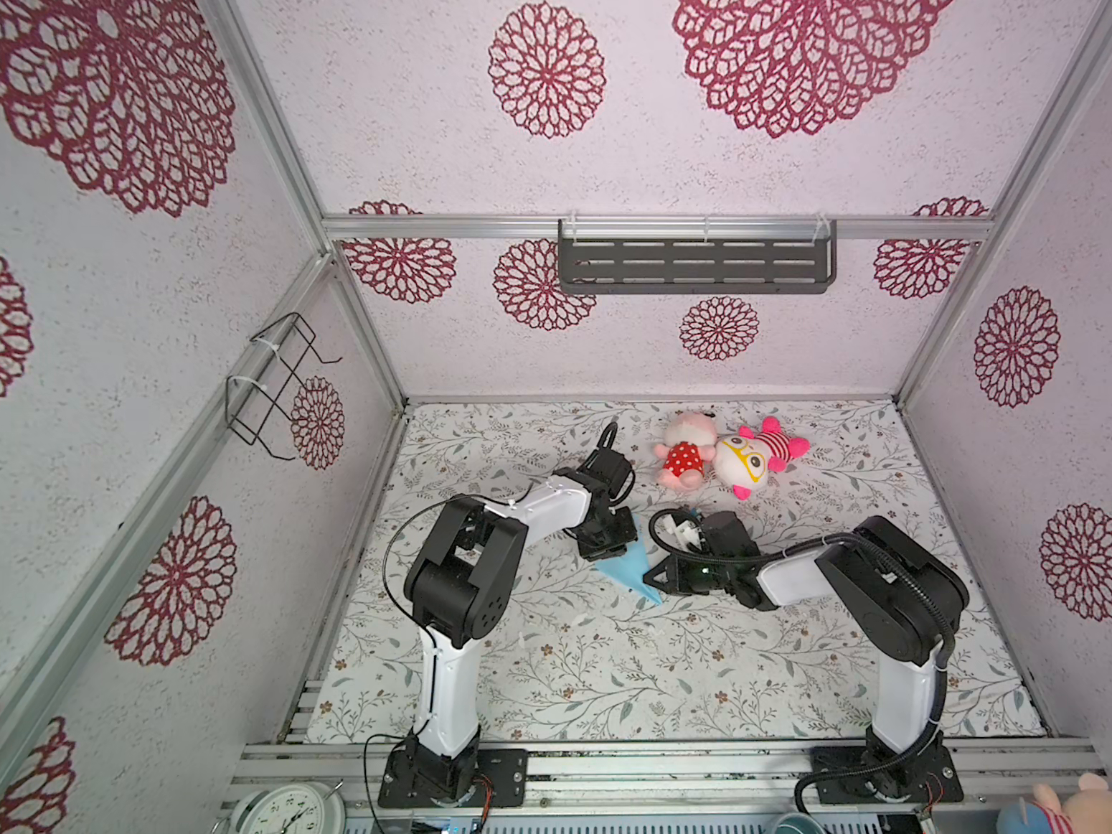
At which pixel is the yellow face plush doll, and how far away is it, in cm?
(743, 459), 102.5 cm
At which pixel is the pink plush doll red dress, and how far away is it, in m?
(690, 438), 1.082 m
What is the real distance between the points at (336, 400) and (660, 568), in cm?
69.9
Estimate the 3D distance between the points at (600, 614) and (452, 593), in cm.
42.1
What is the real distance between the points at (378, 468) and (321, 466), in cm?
19.2
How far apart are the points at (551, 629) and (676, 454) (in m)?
0.40
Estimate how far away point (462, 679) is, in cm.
59.6
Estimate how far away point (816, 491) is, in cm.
108.0
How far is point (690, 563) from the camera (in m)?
0.88
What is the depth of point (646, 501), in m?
1.07
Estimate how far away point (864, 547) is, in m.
0.59
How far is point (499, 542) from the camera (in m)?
0.54
